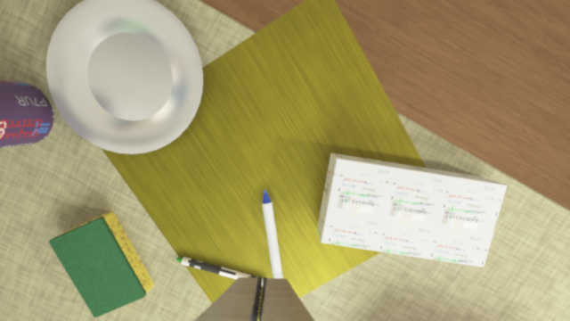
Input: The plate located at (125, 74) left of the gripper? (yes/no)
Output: Yes
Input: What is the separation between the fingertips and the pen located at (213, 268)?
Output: ~25.9 centimetres
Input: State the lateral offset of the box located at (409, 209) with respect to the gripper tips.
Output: 12.8 centimetres to the right
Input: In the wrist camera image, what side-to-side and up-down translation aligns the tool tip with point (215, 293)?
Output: 8.1 centimetres to the left, 19.9 centimetres down
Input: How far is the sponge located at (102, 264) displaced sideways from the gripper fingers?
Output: 19.6 centimetres to the left
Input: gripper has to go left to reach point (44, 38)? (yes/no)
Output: Yes
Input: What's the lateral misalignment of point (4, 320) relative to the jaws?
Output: 34.2 centimetres to the left
